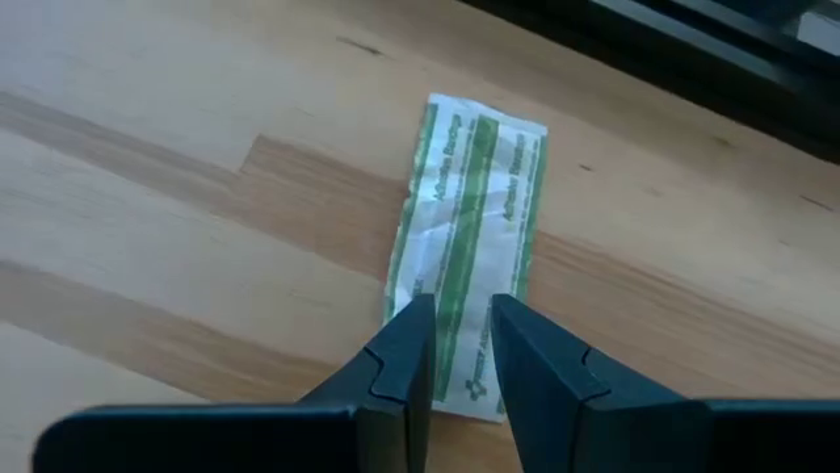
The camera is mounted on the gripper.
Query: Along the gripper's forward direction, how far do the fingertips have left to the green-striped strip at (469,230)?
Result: 2.4 centimetres.
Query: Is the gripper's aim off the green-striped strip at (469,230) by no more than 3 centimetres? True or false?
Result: True.
